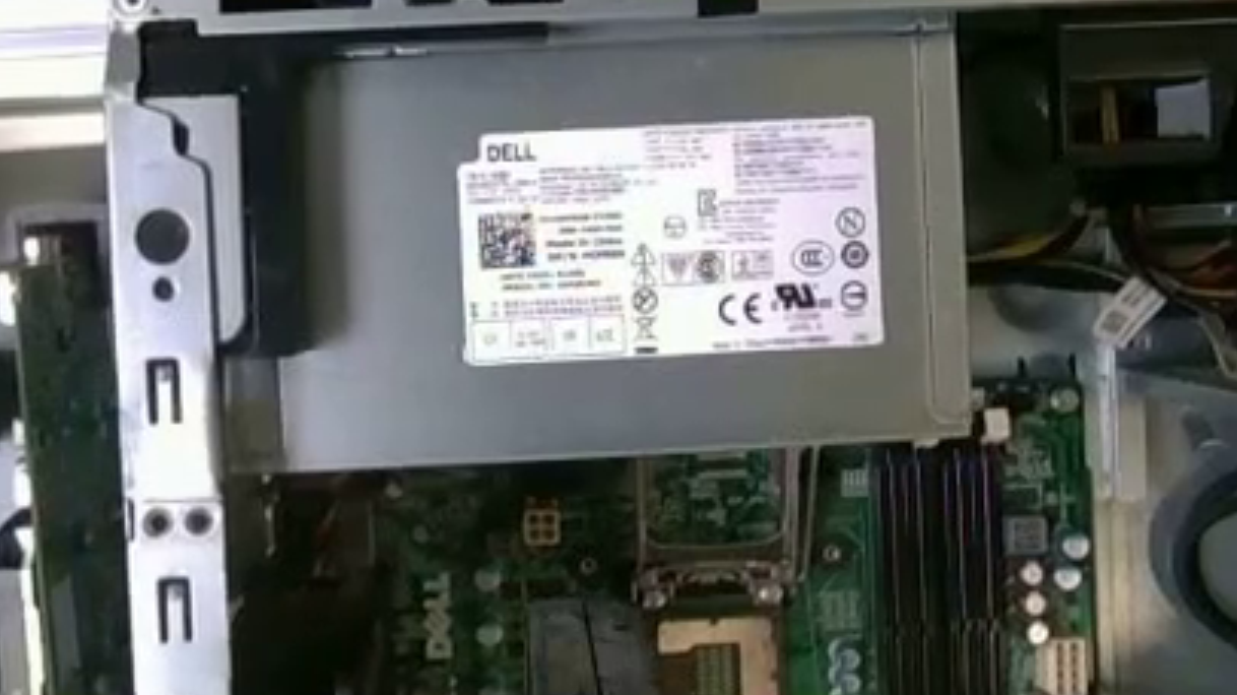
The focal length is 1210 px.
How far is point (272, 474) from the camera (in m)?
0.22
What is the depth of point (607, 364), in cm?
22.3
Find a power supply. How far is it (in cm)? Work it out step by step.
Location: (589, 288)
Endpoints: (310, 257), (958, 223)
Size in the image = sqrt((958 - 310)**2 + (257 - 223)**2) = 649 px
Physical size ~ 12.1 cm
Depth = focal length * physical size / size in the image = 1210 * 12.1 / 649 = 22.6 cm
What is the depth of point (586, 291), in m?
0.22
